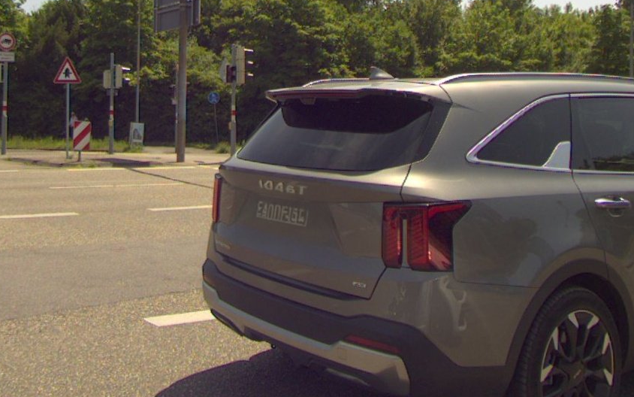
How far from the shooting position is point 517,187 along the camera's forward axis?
3.42 m

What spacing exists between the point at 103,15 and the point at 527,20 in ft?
83.4

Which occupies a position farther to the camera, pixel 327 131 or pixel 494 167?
pixel 494 167

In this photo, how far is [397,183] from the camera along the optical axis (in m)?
3.04

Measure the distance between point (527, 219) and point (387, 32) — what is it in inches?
1526

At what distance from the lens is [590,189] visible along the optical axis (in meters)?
3.75

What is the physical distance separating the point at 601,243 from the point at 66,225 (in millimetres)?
6659

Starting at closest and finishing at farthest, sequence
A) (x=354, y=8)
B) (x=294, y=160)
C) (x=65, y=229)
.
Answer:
1. (x=294, y=160)
2. (x=65, y=229)
3. (x=354, y=8)

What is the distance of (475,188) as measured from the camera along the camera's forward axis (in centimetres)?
329

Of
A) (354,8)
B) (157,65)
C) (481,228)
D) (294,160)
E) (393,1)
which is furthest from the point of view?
(393,1)

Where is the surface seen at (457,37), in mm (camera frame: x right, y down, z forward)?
(7613, -8493, 41766)

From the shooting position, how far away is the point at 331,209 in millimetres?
2809

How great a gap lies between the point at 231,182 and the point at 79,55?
130 feet

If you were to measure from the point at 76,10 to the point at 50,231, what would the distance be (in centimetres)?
3890

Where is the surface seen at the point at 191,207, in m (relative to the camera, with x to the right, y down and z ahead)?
(-0.51, 0.04, 3.01)

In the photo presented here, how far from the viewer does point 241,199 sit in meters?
2.80

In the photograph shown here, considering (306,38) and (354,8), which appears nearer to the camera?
(306,38)

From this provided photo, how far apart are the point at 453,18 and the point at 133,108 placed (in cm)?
1920

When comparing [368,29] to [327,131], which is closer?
[327,131]

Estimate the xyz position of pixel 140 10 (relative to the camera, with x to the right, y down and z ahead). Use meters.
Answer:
(-9.76, -10.03, 39.60)

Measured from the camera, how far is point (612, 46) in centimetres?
4900

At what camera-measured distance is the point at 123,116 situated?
1583 inches

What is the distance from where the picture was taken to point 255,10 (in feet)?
124
